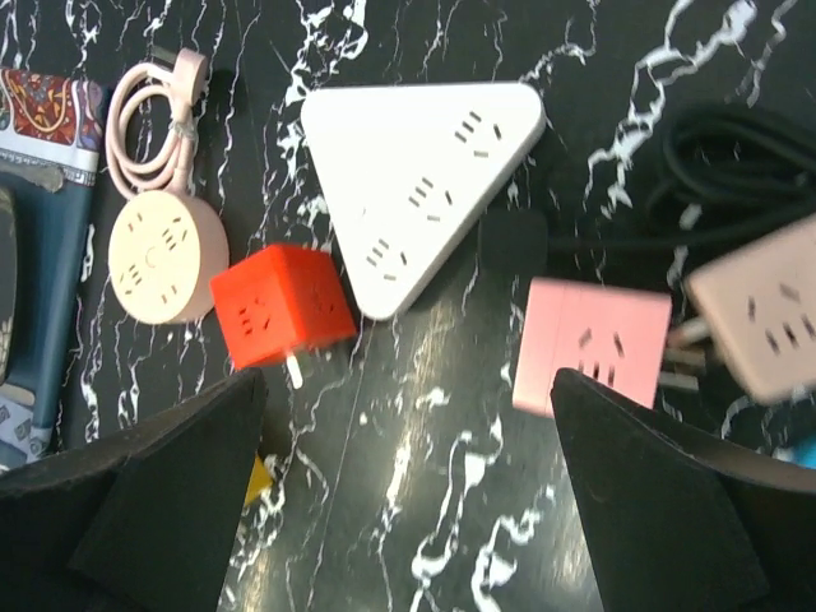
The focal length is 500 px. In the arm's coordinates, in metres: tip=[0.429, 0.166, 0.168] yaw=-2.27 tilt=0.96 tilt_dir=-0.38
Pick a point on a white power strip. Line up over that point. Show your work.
White power strip: pixel (412, 158)
Where the gripper would land: (520, 349)
Error right in the picture ≈ -0.046 m
Error up in the picture ≈ 0.105 m
Picture right, in the arm's axes = (cos(yaw), sin(yaw)) = (cos(-2.27), sin(-2.27)) = (-0.644, -0.765)
Picture up, in the arm's axes = (-sin(yaw), cos(yaw)) = (0.765, -0.644)
Move = error right × picture right + error up × picture up = -0.046 × (-0.644, -0.765) + 0.105 × (0.765, -0.644) = (0.110, -0.032) m
New position = tip + move = (0.429, 0.166) + (0.110, -0.032) = (0.539, 0.134) m
Distance to move = √(0.110² + (-0.032)²) = 0.115 m
Lined up already (within 0.02 m)? 0.115 ≥ 0.02, so no
